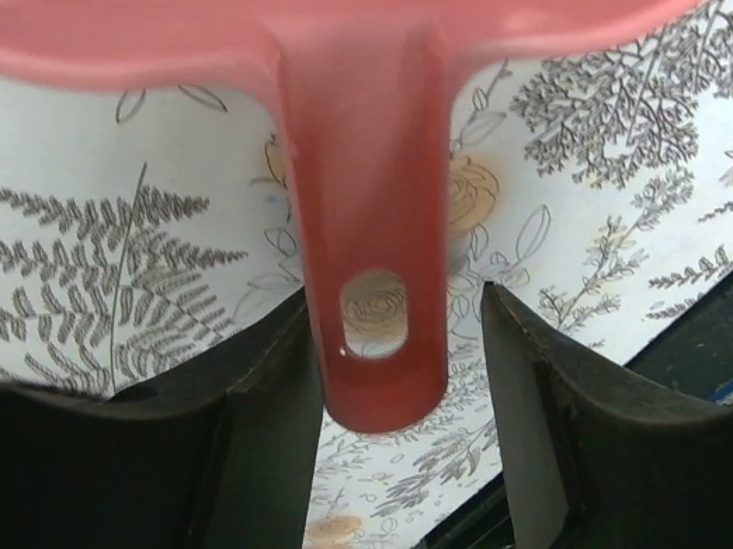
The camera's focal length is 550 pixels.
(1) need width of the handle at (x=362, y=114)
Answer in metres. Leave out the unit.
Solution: 0.031
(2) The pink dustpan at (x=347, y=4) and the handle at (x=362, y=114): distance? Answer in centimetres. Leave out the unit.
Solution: 1.9
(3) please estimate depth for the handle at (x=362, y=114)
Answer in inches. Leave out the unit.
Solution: 3.9
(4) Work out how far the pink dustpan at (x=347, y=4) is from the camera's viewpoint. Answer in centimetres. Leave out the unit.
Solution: 9.5
